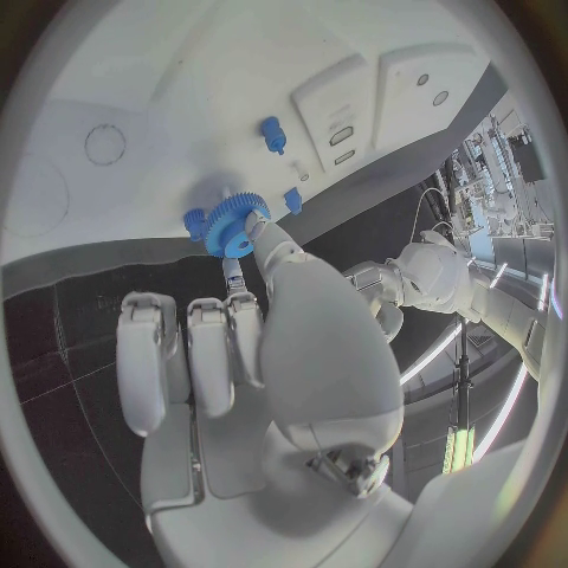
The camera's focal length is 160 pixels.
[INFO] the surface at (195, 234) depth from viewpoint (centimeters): 14.3
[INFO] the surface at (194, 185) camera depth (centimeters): 11.1
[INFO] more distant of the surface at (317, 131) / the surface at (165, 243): surface at (165, 243)
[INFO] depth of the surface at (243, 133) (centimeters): 8.9
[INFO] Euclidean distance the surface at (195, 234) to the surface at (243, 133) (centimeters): 9.0
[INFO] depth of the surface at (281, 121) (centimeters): 9.2
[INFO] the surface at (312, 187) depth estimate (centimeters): 21.4
